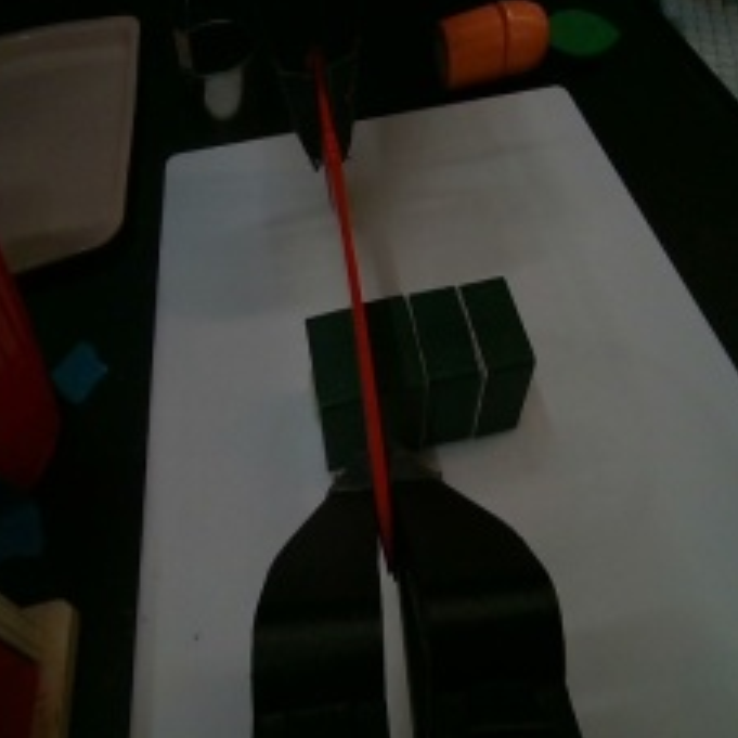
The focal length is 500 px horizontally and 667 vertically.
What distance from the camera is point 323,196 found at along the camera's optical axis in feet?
0.953

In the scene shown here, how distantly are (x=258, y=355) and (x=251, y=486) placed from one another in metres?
0.052

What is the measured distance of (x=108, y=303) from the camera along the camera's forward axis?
25.6cm

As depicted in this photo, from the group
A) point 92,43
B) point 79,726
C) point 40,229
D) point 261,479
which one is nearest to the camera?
point 79,726

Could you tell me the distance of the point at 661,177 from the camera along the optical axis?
291 mm

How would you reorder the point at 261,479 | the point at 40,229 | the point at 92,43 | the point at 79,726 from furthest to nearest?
the point at 92,43, the point at 40,229, the point at 261,479, the point at 79,726

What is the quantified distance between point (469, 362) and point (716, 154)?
225 mm

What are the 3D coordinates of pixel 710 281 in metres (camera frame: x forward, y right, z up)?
(0.250, 0.171, 0.033)

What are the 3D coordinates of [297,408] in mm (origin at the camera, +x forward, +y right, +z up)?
(221, -31, -13)

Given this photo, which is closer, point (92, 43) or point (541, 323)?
point (541, 323)

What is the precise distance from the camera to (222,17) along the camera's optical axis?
1.139 ft

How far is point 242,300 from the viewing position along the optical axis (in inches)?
9.97

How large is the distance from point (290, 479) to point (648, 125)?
27.8 centimetres

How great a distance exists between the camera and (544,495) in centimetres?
19.7

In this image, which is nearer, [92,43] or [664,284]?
[664,284]

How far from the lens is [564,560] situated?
18.4 centimetres

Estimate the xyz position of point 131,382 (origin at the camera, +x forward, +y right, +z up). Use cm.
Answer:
(23.1, -11.0, -0.5)

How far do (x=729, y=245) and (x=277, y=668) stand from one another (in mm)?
291

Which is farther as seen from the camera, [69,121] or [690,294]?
[69,121]

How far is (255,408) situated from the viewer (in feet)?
0.727

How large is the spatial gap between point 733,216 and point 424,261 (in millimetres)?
171

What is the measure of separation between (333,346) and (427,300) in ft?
0.133

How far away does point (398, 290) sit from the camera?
9.93 inches
